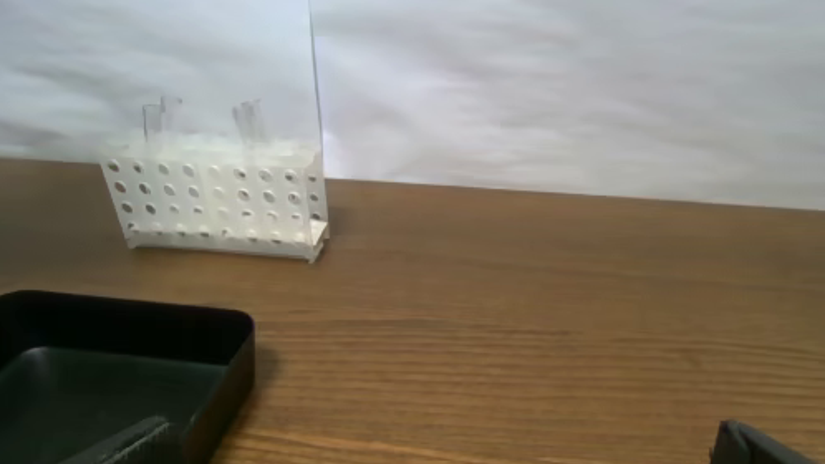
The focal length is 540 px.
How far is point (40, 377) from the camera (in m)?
0.350
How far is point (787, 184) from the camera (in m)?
0.592
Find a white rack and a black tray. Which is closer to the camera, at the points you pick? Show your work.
White rack: pixel (212, 193), depth ≈ 45.0 cm
Black tray: pixel (52, 367), depth ≈ 35.7 cm
Compare the depths: 35.7 < 45.0
Closer to the camera: black tray
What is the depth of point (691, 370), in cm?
37.5
